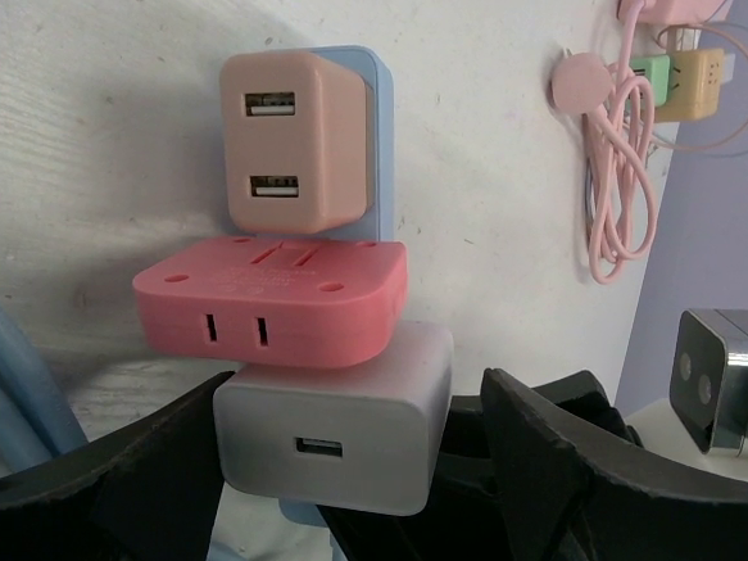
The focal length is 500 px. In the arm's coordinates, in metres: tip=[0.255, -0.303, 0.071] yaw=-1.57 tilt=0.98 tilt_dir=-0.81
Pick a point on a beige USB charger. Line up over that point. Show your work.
Beige USB charger: pixel (291, 141)
Spot straight below the gripper: (361, 382)
Error right in the image ~ -0.023 m
Error up in the image ~ 0.066 m
Image right, in the arm's axes = (cos(yaw), sin(yaw)) = (cos(-1.57), sin(-1.57)) = (0.001, -1.000)
Image up, in the arm's axes = (-sin(yaw), cos(yaw)) = (1.000, 0.001)
Move = error right * image right + error up * image up = -0.023 * (0.001, -1.000) + 0.066 * (1.000, 0.001) = (0.066, 0.023) m
Target = tip + move = (0.255, -0.303) + (0.066, 0.023) = (0.321, -0.280) m
Distance to move = sqrt(0.066**2 + 0.023**2) = 0.070 m
Lined up before moving (within 0.02 m)? 0.070 >= 0.02, so no
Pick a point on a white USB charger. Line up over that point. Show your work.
White USB charger: pixel (336, 417)
Spot straight below the gripper: (361, 382)
Error right in the image ~ -0.028 m
Error up in the image ~ 0.005 m (measured parallel to the ground, though from here the point appears below the landing spot)
Image right, in the arm's axes = (cos(yaw), sin(yaw)) = (cos(-1.57), sin(-1.57)) = (0.001, -1.000)
Image up, in the arm's axes = (-sin(yaw), cos(yaw)) = (1.000, 0.001)
Move = error right * image right + error up * image up = -0.028 * (0.001, -1.000) + 0.005 * (1.000, 0.001) = (0.005, 0.028) m
Target = tip + move = (0.255, -0.303) + (0.005, 0.028) = (0.260, -0.275) m
Distance to move = sqrt(0.005**2 + 0.028**2) = 0.028 m
Lined up before moving (within 0.02 m)? 0.028 >= 0.02, so no
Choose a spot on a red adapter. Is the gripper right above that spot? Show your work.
Red adapter: pixel (272, 302)
Spot straight below the gripper: (361, 382)
Error right in the image ~ -0.035 m
Error up in the image ~ 0.032 m
Image right, in the arm's axes = (cos(yaw), sin(yaw)) = (cos(-1.57), sin(-1.57)) = (0.001, -1.000)
Image up, in the arm's axes = (-sin(yaw), cos(yaw)) = (1.000, 0.001)
Move = error right * image right + error up * image up = -0.035 * (0.001, -1.000) + 0.032 * (1.000, 0.001) = (0.032, 0.035) m
Target = tip + move = (0.255, -0.303) + (0.032, 0.035) = (0.287, -0.268) m
Distance to move = sqrt(0.032**2 + 0.035**2) = 0.047 m
Lined up (within 0.02 m)? 0.047 >= 0.02, so no
